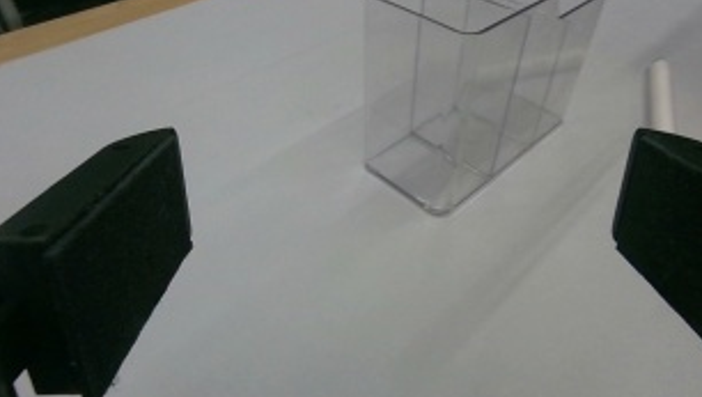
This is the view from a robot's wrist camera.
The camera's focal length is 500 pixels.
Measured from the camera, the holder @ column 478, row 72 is 7.9 inches away.
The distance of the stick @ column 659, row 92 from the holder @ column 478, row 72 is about 7.7 inches.
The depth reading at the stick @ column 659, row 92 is 12.6 inches.
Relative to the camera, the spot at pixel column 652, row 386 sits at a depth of 7.5 inches.
